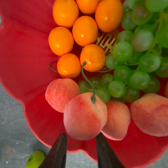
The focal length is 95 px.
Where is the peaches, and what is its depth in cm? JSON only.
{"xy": [157, 115], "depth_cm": 8.1}
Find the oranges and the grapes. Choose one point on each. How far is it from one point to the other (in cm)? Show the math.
Oranges: pixel (84, 30), depth ≈ 11.1 cm
Grapes: pixel (138, 60), depth ≈ 10.0 cm
Difference in the image plane ≈ 6.7 cm
Depth difference = 11.1 − 10.0 = 1.1 cm
Straight-line distance = √(difference in the image plane² + depth difference²) = √(6.7² + 1.1²) = 6.8 cm
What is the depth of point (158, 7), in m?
0.074
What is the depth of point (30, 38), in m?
0.121
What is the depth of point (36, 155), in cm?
16.3
